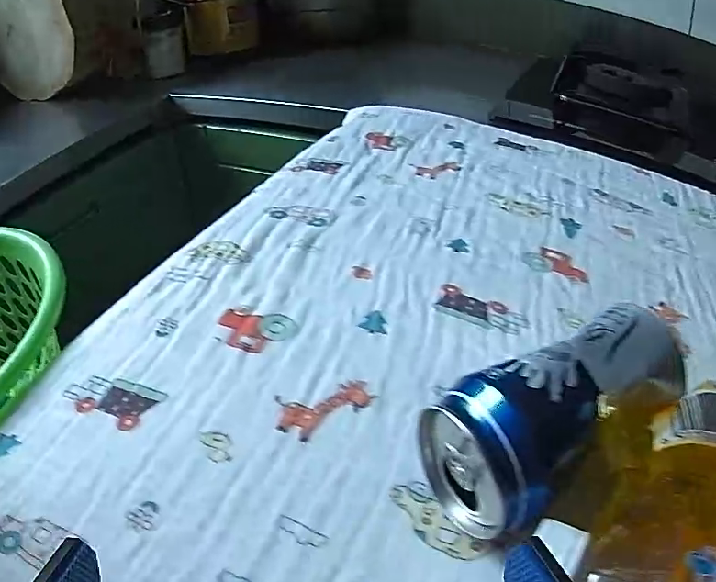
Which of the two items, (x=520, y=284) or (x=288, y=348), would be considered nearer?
(x=288, y=348)

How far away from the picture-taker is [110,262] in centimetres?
73.5

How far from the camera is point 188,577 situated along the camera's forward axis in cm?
19.1

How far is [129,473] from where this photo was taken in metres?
0.231

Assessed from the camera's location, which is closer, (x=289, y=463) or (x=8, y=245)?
(x=289, y=463)

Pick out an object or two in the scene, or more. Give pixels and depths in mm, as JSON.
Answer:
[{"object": "amber plastic bottle", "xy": [704, 529], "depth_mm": 142}, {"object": "patterned tablecloth", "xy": [318, 337], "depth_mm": 306}, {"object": "blue can", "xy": [520, 436], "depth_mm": 176}, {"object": "stove", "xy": [612, 98], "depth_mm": 713}]

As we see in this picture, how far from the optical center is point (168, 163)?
2.613 ft

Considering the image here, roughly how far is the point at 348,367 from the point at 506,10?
946 millimetres

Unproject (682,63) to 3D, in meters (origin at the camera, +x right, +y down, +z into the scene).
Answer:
(0.599, -0.442, 0.861)

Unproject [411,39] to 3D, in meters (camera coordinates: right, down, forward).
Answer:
(0.111, -0.487, 1.014)

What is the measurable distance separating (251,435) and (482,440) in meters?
0.117

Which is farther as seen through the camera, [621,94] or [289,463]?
[621,94]

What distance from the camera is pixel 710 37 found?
81.3 cm

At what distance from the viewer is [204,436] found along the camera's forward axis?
250 mm

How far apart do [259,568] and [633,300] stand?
0.282 meters

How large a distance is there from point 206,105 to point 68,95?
0.284 metres

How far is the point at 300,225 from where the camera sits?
404 mm

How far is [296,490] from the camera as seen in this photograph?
8.94 inches
